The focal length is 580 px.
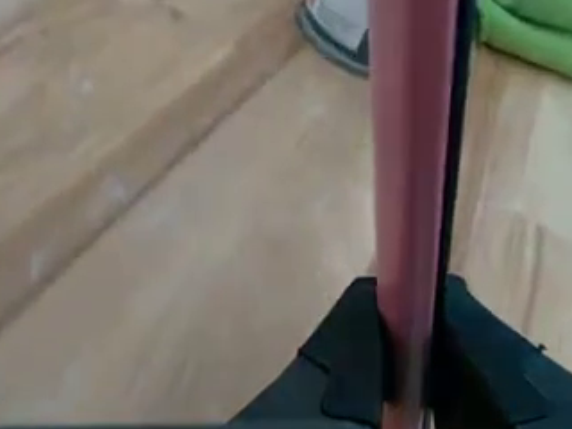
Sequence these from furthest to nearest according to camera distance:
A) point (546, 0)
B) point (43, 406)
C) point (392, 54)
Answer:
point (546, 0), point (43, 406), point (392, 54)

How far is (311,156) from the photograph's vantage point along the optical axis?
0.646 ft

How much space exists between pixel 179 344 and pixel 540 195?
0.503 feet

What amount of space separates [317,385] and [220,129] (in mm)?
136

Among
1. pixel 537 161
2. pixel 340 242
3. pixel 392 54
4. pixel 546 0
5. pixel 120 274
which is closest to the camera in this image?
pixel 392 54

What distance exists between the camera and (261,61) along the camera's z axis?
22.1 cm

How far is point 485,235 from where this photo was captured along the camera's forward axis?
197 millimetres

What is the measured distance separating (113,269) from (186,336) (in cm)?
2.6

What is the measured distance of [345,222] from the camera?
182 mm

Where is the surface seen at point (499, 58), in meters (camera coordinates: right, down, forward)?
(0.107, -0.079, 0.279)

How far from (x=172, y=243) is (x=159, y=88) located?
0.062 m

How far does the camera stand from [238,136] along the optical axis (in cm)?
19.2

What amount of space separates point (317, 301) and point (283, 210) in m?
0.032

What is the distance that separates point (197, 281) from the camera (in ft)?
0.510

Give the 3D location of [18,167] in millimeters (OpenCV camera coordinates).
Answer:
(-70, -13, 162)

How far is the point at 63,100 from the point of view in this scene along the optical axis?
7.12 inches

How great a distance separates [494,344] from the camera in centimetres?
7.5

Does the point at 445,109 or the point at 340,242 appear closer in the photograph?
the point at 445,109

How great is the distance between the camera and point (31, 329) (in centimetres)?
13.6

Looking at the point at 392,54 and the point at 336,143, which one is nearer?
the point at 392,54

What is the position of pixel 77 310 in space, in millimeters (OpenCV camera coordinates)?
(-48, 22, 142)

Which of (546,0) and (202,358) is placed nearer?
(202,358)

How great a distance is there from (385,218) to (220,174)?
109 mm
